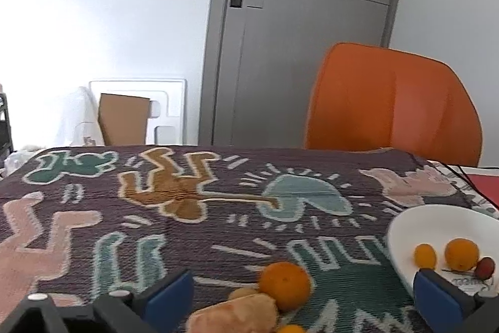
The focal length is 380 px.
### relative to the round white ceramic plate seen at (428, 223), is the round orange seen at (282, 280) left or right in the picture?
Left.

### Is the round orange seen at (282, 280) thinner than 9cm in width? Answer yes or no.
Yes.

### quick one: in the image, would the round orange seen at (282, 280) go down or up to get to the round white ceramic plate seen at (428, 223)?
Up.

